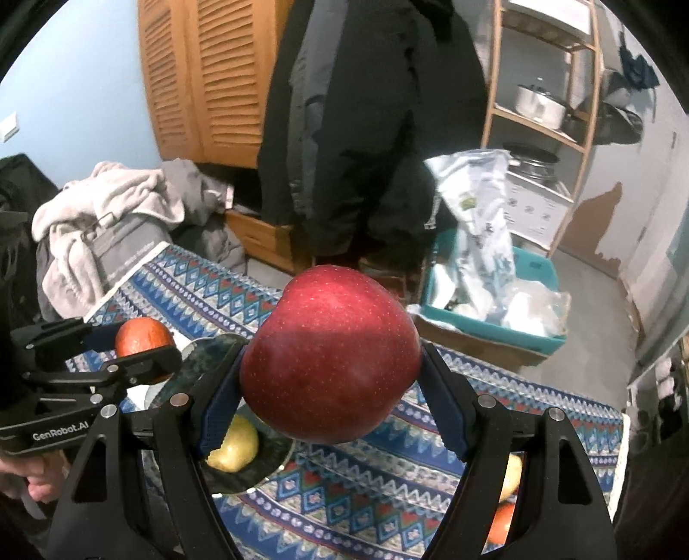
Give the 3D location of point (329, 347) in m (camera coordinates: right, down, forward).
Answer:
(-0.001, 0.023, 0.085)

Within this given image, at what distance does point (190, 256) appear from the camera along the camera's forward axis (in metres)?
0.54

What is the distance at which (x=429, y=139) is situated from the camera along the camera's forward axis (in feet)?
1.49

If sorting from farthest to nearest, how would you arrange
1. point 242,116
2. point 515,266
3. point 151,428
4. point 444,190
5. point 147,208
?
point 242,116 → point 515,266 → point 147,208 → point 444,190 → point 151,428

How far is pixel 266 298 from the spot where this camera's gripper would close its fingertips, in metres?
0.35

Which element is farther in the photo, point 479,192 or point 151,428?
point 479,192

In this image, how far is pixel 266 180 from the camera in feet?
2.11

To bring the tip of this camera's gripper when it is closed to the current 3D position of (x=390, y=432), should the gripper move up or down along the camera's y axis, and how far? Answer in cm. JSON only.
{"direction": "down", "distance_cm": 16.8}

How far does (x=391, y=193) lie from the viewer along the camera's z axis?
592mm

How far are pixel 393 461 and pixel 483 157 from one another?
1.808 feet

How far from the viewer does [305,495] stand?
237 millimetres

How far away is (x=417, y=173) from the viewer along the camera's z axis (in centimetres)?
50.5

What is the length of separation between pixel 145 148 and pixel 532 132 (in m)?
1.56

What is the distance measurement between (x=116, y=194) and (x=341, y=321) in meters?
0.68

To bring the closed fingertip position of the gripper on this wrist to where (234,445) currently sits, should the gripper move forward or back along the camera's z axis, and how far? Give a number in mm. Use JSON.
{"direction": "forward", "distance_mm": 119}

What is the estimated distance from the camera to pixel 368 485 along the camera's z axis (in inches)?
10.11

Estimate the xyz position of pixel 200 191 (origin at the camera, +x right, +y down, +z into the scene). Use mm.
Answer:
(-447, -294, 785)

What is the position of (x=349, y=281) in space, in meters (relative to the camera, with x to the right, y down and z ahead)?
(0.006, 0.001, 0.104)

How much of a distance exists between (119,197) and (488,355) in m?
0.93

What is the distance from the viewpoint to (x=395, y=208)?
599 millimetres

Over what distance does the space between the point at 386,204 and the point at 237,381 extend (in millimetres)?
580

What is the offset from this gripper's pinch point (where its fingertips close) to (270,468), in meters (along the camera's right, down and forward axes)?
(-0.073, 0.182, 0.113)

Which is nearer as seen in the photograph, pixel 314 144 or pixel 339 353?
pixel 339 353

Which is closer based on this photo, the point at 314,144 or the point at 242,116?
the point at 314,144

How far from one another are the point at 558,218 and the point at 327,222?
1.992 feet

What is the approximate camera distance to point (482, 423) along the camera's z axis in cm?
6.3

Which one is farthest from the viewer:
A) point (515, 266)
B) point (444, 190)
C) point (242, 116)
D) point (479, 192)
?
point (242, 116)
